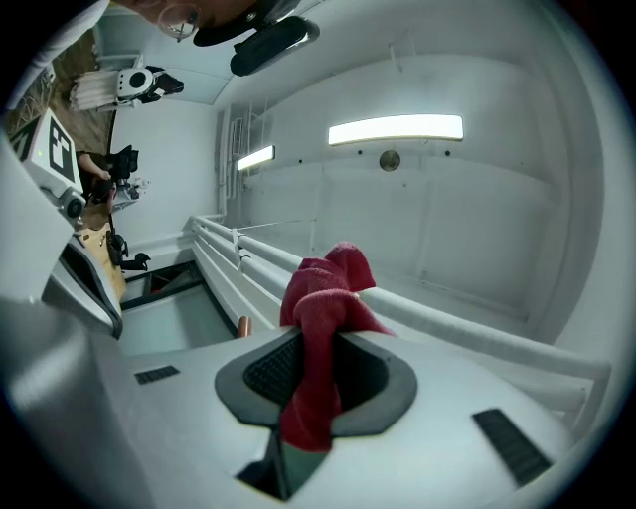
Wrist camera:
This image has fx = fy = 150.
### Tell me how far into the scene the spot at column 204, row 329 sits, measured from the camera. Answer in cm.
113

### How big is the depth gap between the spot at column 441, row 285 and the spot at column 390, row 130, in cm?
36

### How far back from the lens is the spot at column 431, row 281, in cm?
133

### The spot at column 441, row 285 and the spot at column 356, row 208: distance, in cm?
126

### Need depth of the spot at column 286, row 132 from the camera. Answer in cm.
204

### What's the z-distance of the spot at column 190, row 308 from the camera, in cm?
131

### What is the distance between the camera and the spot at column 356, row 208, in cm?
168

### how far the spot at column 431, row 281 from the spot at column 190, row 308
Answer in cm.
263

